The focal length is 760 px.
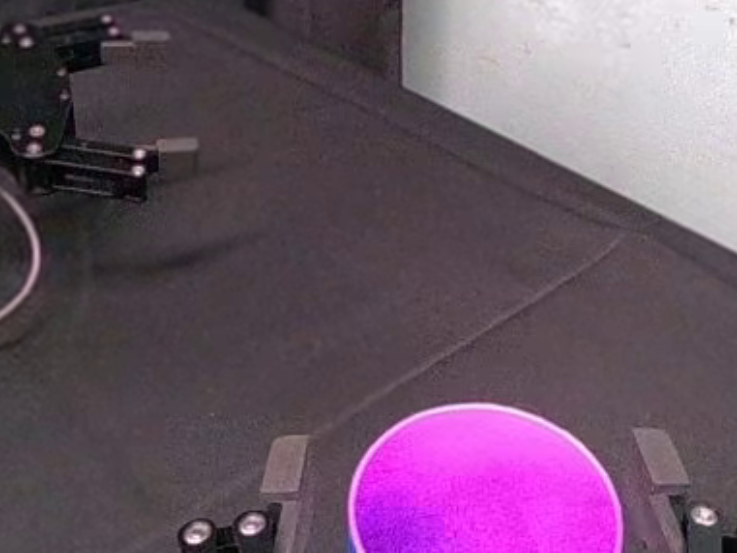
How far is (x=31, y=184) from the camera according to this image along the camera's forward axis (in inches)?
13.53

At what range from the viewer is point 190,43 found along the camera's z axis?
71.0 centimetres

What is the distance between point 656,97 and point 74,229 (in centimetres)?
56.8

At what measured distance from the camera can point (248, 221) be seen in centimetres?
46.9

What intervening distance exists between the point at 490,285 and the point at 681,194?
1.451 feet

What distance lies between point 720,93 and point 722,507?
508mm

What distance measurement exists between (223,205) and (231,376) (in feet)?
0.51

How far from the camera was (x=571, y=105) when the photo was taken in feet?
2.77

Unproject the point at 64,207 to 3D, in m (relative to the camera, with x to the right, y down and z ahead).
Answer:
(-0.185, -0.042, 0.478)

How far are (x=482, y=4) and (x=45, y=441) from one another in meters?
0.75

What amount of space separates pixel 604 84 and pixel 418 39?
31.2 centimetres

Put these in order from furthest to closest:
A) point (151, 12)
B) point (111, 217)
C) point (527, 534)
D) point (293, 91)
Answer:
point (151, 12), point (293, 91), point (111, 217), point (527, 534)

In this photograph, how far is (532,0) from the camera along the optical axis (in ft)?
2.74

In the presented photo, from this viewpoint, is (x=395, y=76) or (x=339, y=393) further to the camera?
(x=395, y=76)

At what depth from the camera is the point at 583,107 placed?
83.3 centimetres

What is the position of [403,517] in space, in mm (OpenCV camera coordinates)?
(10, 69, 219)

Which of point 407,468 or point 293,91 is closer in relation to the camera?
point 407,468

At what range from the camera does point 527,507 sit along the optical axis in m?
0.22

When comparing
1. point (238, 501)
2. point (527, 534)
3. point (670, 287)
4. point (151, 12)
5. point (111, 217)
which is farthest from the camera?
point (151, 12)

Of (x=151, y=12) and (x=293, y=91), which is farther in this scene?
(x=151, y=12)

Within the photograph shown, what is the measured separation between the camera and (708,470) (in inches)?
12.40

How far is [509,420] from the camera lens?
0.744 feet

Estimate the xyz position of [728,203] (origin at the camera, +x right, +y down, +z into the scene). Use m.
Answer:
(0.354, -0.071, 0.725)
